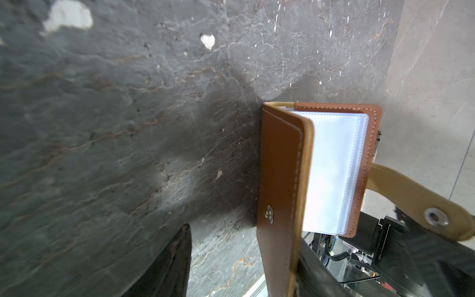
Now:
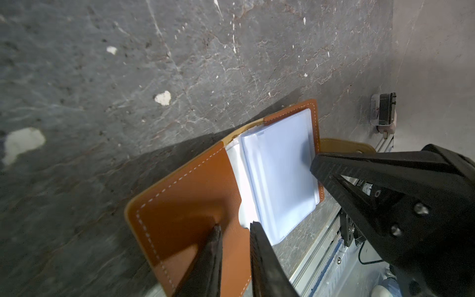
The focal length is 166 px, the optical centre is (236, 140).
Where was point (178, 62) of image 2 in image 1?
[228, 14]
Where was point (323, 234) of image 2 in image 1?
hidden
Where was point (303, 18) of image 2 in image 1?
[330, 31]
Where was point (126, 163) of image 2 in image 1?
[158, 88]
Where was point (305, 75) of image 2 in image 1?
[320, 82]
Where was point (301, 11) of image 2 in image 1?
[330, 23]
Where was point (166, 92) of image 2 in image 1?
[212, 36]
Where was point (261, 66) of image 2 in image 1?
[291, 55]
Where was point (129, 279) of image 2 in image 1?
[127, 213]
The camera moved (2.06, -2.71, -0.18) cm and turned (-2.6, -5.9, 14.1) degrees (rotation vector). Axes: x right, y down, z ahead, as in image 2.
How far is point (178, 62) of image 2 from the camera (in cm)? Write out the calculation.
Same point in image 1: (228, 14)
Lens distortion: small, but non-square pixels can throw off triangulation
Depth ~ 9.0 cm
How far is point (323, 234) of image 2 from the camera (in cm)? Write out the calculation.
Same point in image 1: hidden, so can't triangulate
Depth ~ 23.2 cm
